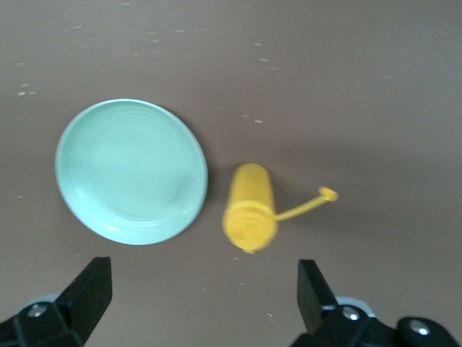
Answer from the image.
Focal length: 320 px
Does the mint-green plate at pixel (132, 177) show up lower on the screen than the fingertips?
No.
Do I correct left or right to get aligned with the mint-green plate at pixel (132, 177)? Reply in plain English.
Left!
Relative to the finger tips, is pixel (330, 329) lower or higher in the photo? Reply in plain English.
In the photo, pixel (330, 329) appears lower than the finger tips.
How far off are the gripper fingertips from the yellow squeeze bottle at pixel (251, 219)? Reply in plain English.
Distance is 129 millimeters.
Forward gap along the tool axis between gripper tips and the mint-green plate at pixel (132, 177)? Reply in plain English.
275 millimeters more.
